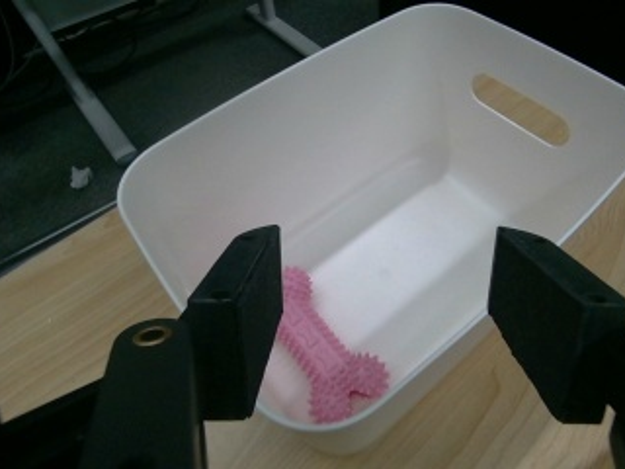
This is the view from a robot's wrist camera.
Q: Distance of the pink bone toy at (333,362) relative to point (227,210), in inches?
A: 4.9in.
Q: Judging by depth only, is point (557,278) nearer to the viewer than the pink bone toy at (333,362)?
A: Yes.
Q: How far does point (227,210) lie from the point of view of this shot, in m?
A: 0.298m.
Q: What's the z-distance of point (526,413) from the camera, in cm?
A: 27.5cm.
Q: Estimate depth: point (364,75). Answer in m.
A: 0.304m.
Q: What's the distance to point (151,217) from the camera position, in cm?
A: 24.5cm.
